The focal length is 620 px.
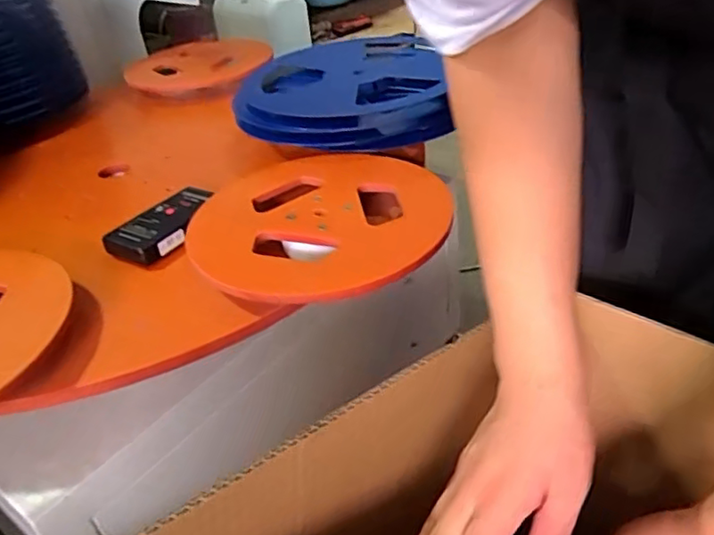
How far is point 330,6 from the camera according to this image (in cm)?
243.0

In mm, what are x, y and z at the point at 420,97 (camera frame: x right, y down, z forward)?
(79, -210, 757)

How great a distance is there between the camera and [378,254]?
0.580m

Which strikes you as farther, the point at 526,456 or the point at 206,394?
the point at 206,394

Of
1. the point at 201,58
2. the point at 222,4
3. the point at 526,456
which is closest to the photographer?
the point at 526,456

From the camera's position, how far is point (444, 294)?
38.20 inches

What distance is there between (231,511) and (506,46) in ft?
0.979

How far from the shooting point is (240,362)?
27.02 inches

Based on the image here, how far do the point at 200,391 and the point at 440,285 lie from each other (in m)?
0.440

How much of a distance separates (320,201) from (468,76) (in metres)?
0.334

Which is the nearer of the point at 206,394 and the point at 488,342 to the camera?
the point at 488,342

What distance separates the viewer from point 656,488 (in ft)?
1.751

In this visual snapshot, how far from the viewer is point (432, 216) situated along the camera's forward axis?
1.974ft

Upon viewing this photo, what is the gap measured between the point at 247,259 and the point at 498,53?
33.1cm

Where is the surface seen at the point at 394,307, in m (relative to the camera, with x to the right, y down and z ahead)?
(0.056, 0.057, 0.916)

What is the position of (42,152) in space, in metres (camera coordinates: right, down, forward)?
(-0.471, -0.173, 0.942)

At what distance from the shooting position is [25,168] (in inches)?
35.95

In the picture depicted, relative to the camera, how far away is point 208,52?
1.178m

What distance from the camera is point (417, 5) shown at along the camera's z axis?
357mm

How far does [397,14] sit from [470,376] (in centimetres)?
192.4

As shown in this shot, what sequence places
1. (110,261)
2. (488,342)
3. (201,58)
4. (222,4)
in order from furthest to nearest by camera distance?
(222,4)
(201,58)
(110,261)
(488,342)

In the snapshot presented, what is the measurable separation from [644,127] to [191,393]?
48.5 cm
